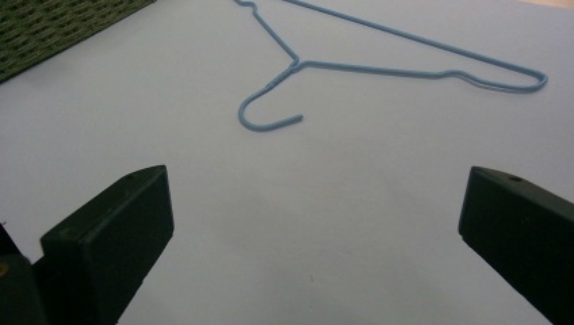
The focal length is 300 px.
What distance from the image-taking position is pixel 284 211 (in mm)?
210

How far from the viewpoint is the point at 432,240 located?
0.186m

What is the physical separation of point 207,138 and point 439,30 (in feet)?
0.894

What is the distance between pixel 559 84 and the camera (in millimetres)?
253

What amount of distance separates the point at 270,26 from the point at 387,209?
0.270m

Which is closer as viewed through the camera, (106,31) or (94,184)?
(94,184)

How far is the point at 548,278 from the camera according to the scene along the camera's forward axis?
6.7 centimetres

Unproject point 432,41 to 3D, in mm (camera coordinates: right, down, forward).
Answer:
(153, -127, 307)

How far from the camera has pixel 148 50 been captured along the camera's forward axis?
1.164 ft

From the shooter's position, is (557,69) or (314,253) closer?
(314,253)

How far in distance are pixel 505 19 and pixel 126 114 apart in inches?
16.21

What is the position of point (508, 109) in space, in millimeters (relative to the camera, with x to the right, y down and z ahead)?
(185, -44, 243)

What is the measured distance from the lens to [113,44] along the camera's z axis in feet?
1.223

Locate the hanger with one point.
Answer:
(298,62)

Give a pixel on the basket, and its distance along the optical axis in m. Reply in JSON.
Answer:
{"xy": [54, 26], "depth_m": 0.359}

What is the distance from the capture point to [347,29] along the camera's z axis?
339mm

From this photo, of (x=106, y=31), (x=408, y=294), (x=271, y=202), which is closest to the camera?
(x=408, y=294)

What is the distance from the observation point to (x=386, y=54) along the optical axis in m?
0.303

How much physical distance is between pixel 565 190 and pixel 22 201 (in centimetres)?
40.5
